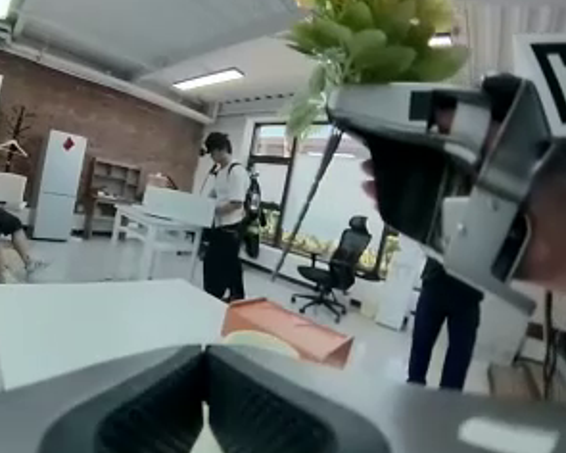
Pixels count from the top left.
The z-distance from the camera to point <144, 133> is 4298 millimetres.
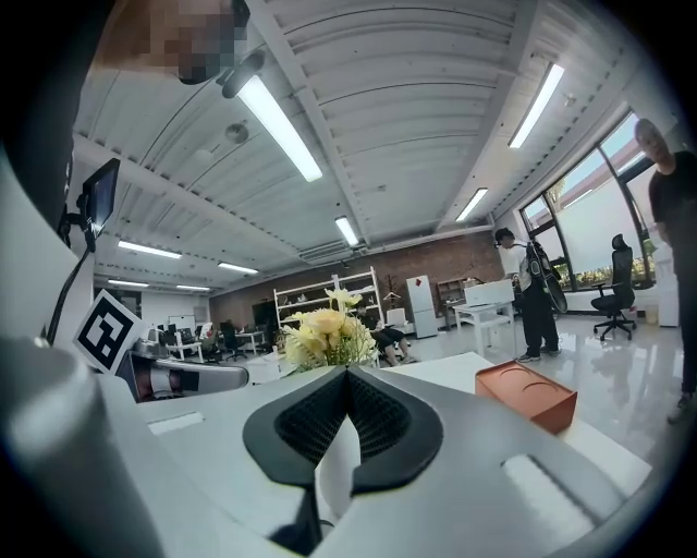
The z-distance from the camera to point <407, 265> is 4292 millimetres.
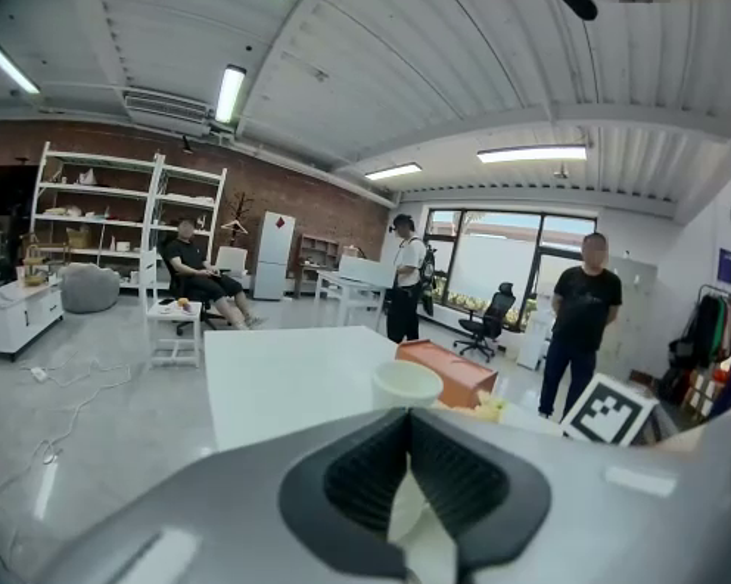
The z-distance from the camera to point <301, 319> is 3247 millimetres.
